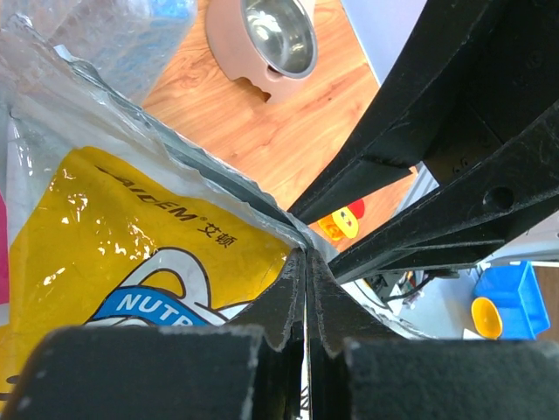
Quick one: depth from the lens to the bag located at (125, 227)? 155 millimeters.
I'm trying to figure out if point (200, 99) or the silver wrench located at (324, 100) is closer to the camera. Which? Not in frame.
